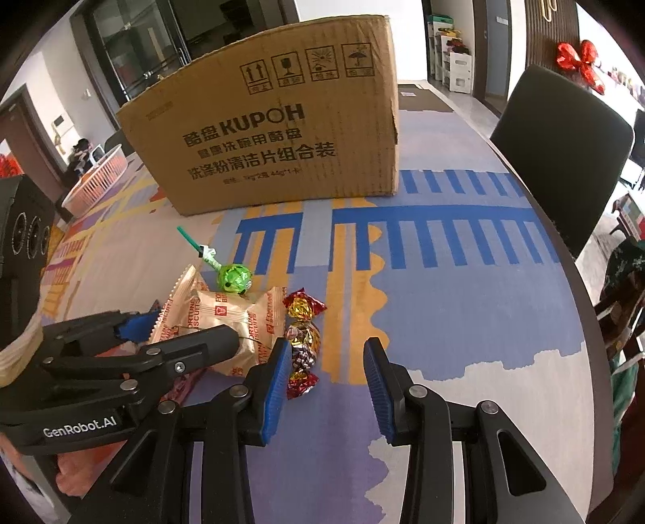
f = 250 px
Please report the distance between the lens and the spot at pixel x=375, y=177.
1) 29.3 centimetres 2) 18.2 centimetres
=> 2
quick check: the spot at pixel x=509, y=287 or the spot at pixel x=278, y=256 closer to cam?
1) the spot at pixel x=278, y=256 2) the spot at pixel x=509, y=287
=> 2
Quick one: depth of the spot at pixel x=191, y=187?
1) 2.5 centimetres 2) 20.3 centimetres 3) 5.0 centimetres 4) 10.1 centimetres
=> 2
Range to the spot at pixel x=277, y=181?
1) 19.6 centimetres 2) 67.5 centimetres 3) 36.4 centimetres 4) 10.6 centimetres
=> 1
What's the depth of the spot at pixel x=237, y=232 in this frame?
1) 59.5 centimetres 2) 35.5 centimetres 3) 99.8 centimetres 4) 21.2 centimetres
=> 4
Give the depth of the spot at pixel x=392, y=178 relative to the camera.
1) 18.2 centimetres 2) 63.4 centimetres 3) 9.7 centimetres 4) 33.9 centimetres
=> 1
